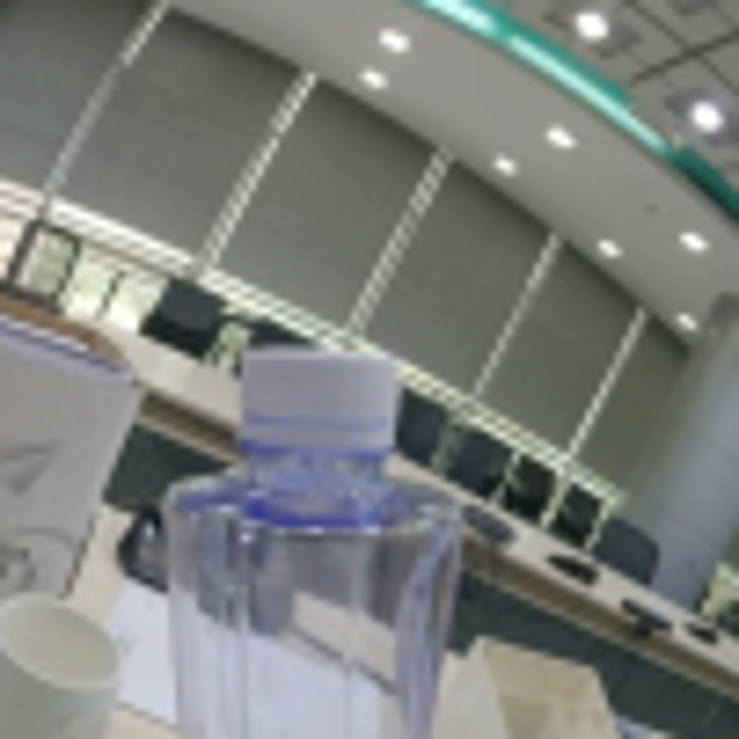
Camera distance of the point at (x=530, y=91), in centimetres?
362.0 centimetres.

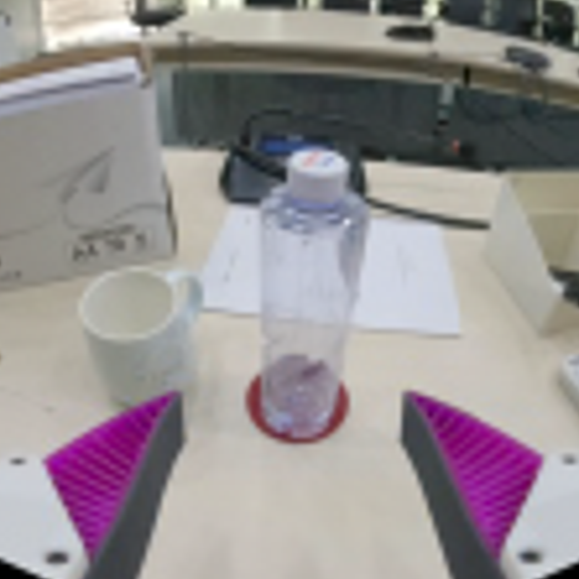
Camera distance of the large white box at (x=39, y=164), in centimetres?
39.8 centimetres.

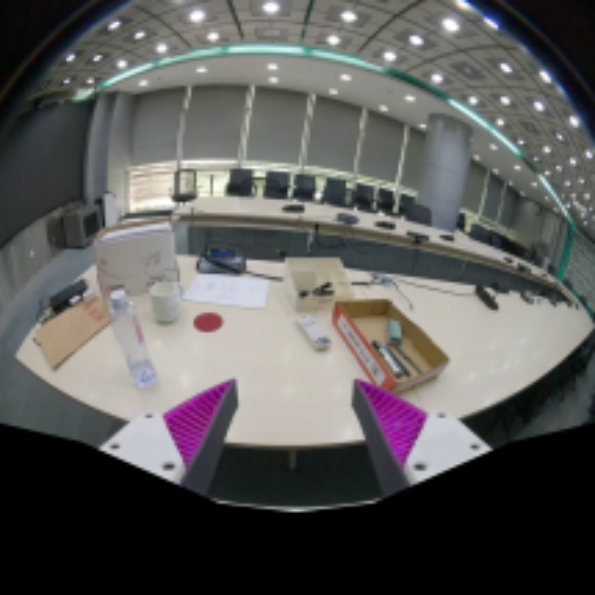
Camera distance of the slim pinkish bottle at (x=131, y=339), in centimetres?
38.3 centimetres.

